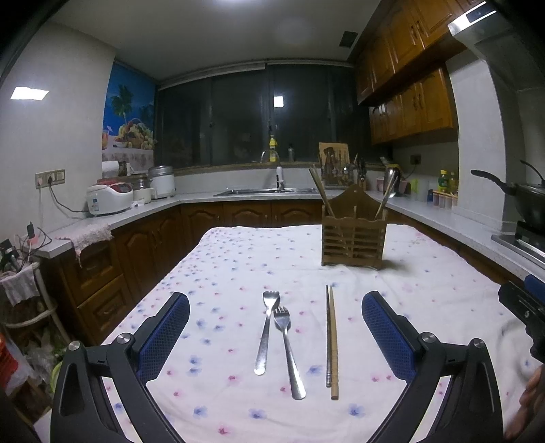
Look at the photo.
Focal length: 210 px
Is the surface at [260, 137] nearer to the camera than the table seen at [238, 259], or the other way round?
The table seen at [238, 259].
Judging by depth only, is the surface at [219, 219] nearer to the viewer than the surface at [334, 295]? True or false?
False.
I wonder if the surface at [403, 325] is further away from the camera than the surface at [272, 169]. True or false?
False.
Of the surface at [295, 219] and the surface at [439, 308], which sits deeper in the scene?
The surface at [295, 219].
